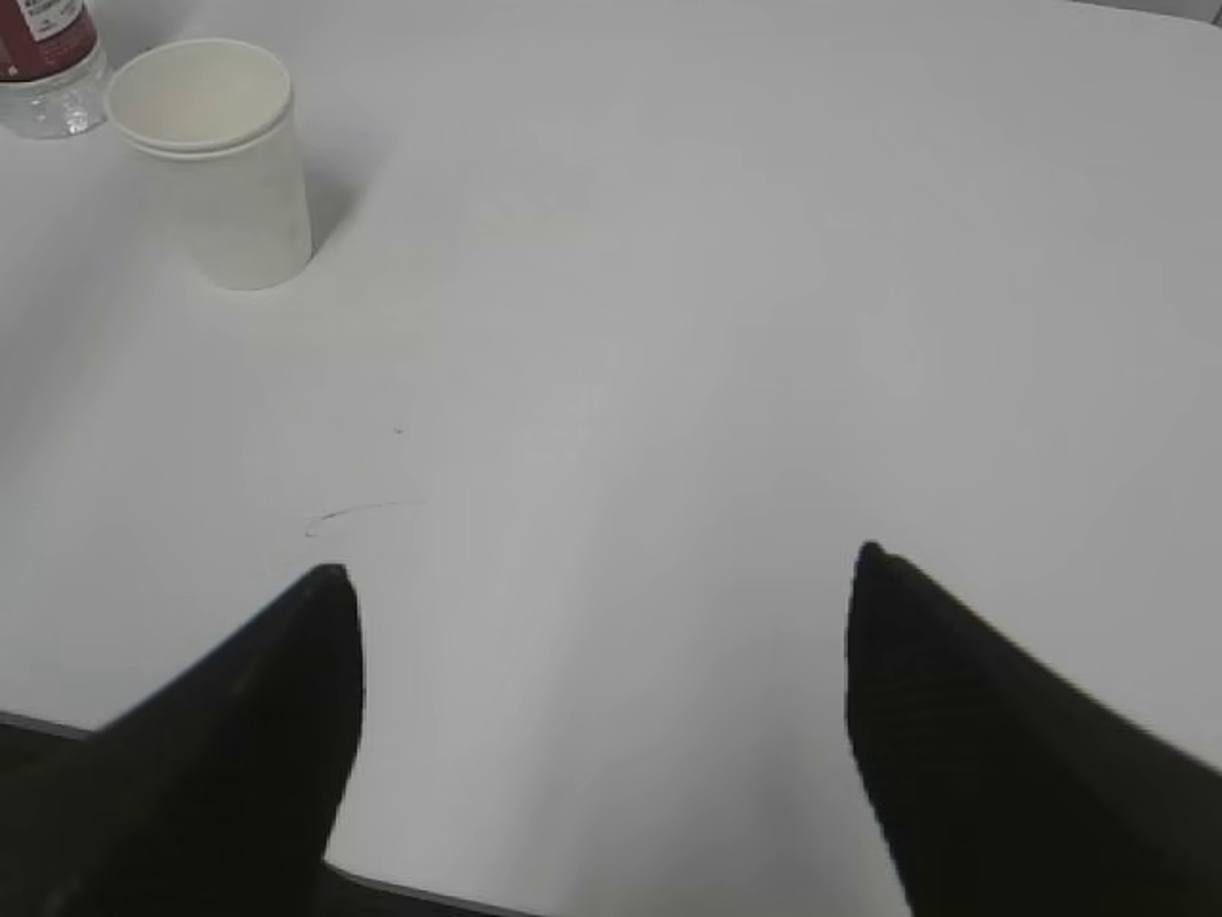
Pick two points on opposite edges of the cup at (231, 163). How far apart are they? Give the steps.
Real span ≈ 6.0 cm
Edges: (149, 174), (300, 154)
Apparent span = √((300 − 149)² + (174 − 154)²) = 152 px
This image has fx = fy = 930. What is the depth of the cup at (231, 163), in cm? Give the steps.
Distance from the camera = focal length × real span ÷ apparent span = 930 × 6.0 ÷ 152 = 36.7 cm
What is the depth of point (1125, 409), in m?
0.428
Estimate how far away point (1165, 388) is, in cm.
43.6
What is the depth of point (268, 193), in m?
0.403
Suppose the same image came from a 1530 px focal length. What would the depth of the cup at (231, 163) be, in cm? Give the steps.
Distance from the camera = focal length × real span ÷ apparent span = 1530 × 6.0 ÷ 152 = 60.4 cm
